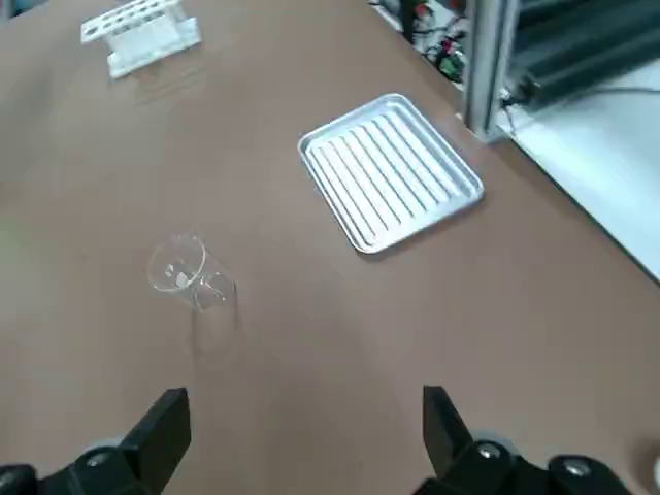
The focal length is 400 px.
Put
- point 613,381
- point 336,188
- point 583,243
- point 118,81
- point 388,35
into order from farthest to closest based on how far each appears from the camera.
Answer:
point 118,81, point 388,35, point 336,188, point 583,243, point 613,381

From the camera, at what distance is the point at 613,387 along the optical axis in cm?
40.6

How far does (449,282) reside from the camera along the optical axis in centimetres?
50.1

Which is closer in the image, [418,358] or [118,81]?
[418,358]

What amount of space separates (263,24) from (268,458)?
0.859 m

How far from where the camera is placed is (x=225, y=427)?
47.7 centimetres

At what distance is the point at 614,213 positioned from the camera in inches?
19.45

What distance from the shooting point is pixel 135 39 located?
88.1 cm

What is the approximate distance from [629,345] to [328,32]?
74.5 cm

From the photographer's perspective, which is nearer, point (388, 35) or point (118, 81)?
point (388, 35)

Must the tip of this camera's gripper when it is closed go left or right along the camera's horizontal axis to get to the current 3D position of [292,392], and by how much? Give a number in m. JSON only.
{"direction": "left", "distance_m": 0.038}

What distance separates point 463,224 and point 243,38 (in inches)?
25.96

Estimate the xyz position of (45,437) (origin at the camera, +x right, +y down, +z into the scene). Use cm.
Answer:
(-37.6, 24.9, 52.3)

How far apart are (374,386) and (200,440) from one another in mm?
219

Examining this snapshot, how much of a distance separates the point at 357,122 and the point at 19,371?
64.3 cm

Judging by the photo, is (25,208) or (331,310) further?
(25,208)

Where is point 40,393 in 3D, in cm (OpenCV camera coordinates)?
(-40.9, 20.3, 55.7)

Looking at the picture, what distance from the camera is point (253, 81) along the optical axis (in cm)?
78.9

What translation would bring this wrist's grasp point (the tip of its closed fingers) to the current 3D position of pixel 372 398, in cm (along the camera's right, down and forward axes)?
(5.6, 11.6, 30.0)

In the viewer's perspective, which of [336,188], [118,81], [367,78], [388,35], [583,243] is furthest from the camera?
[118,81]

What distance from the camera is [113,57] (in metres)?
0.934

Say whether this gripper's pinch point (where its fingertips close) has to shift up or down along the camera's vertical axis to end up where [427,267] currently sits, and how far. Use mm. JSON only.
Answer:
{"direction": "up", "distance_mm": 31}

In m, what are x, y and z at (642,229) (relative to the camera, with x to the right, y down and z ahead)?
(0.375, -0.024, 0.476)

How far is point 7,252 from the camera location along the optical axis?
0.715 meters

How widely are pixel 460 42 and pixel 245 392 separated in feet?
2.193

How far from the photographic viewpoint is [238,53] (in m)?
0.849

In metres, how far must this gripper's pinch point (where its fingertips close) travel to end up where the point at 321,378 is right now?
0.339
